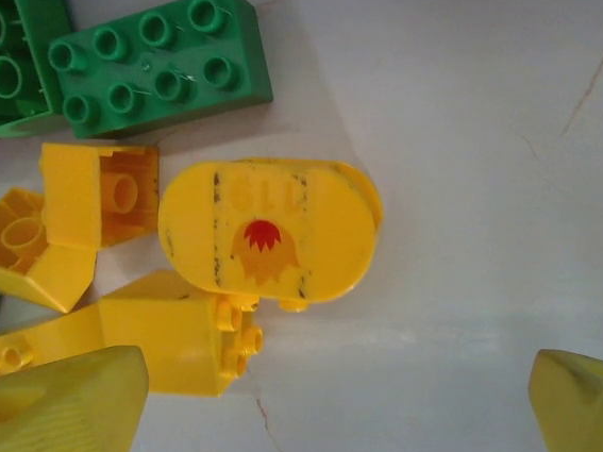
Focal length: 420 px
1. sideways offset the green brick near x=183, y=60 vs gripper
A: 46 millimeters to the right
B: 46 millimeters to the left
B: 46 millimeters to the left
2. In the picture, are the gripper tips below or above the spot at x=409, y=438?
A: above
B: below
A: above
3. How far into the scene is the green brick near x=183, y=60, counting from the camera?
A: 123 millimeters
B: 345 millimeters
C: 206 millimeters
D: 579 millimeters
A: 123 millimeters
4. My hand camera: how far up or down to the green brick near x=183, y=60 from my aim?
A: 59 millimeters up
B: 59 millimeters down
A: 59 millimeters up
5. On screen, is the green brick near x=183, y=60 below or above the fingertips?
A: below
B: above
B: above
